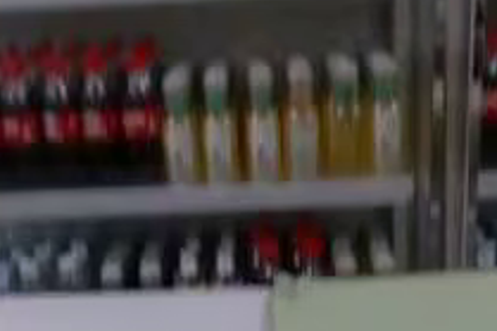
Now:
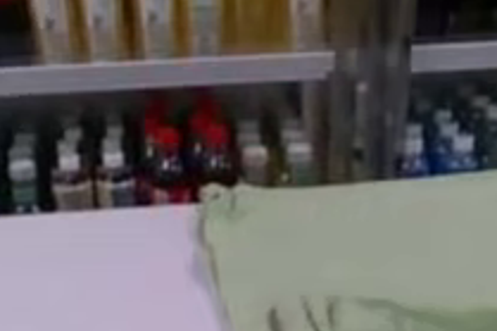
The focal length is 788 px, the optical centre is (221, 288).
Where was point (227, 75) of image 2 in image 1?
[322, 197]
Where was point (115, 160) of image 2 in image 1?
[226, 266]
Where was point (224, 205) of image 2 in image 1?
[287, 290]
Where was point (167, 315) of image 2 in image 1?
out of view
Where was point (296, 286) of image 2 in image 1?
out of view
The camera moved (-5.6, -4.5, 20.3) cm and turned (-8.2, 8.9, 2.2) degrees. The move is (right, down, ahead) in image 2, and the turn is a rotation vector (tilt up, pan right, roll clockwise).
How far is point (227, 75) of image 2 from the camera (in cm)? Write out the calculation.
Same point in image 1: (322, 197)
Lens distortion: small
Corrected for the turn = (322, 197) rotated by (8.2, -8.9, -2.2) degrees = (194, 79)
Parallax in x = 194 − 227 = -33 px
Pixels from centre = 194 − 221 = -27 px
Depth = (focal length × move right − pixels from centre × move ahead) ÷ parallax = (788 × (-5.6) − (-27) × 20.3) ÷ (-33) = (-4412.8 − (-548.1)) ÷ (-33) = -3864.7 ÷ (-33) = 117.1 cm
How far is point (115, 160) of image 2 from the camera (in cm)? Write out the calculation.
Same point in image 1: (226, 266)
Lens distortion: small
Corrected for the turn = (226, 266) rotated by (8.2, -8.9, -2.2) degrees = (99, 153)
Parallax in x = 99 − 115 = -16 px
Pixels from centre = 99 − 221 = -122 px
Depth = (focal length × move right − pixels from centre × move ahead) ÷ parallax = (788 × (-5.6) − (-122) × 20.3) ÷ (-16) = (-4412.8 − (-2476.6)) ÷ (-16) = -1936.2 ÷ (-16) = 121.0 cm
